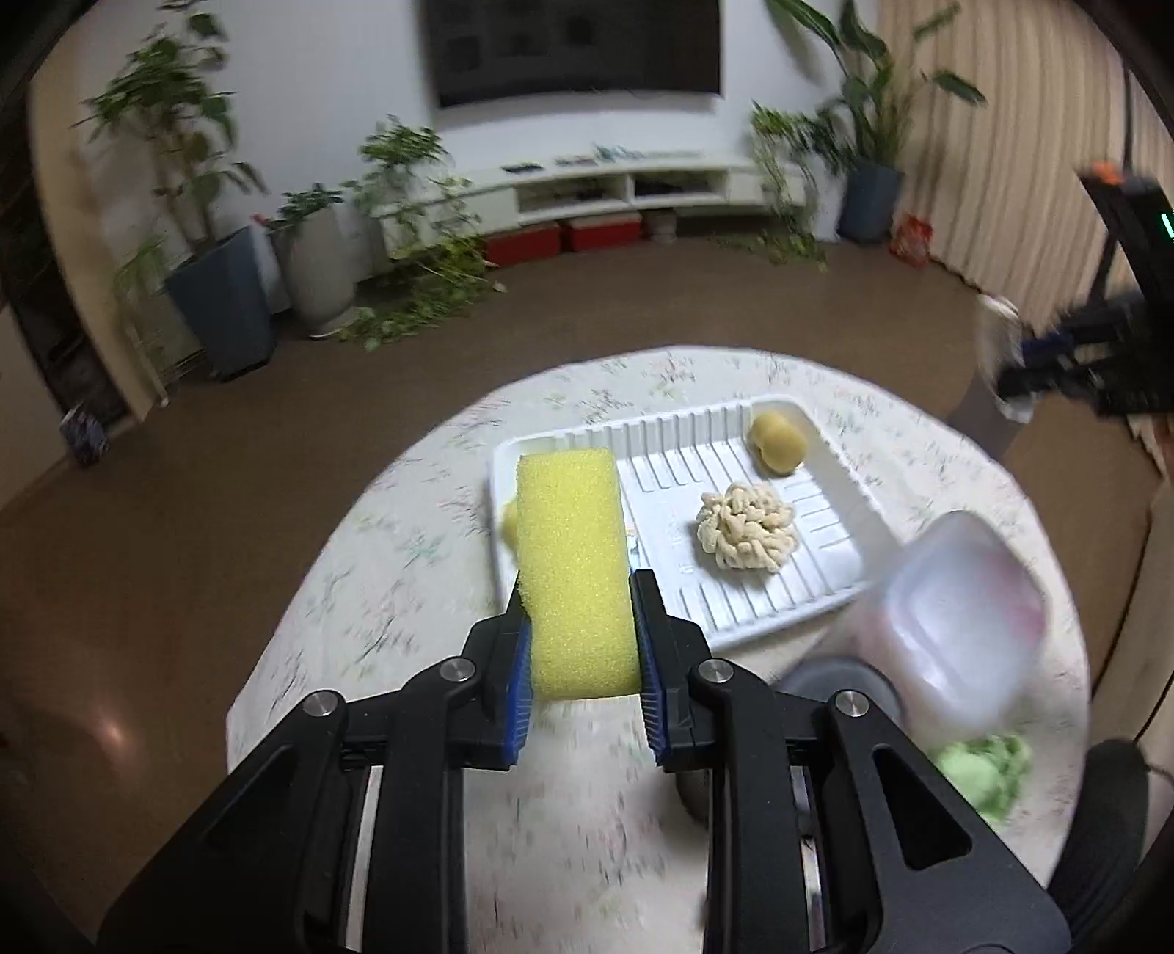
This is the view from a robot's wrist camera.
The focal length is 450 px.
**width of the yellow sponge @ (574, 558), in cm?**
I'd estimate 2.6 cm.

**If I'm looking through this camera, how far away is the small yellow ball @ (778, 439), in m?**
Around 0.339 m.

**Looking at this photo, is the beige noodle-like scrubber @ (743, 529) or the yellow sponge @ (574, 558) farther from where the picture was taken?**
The more distant is the beige noodle-like scrubber.

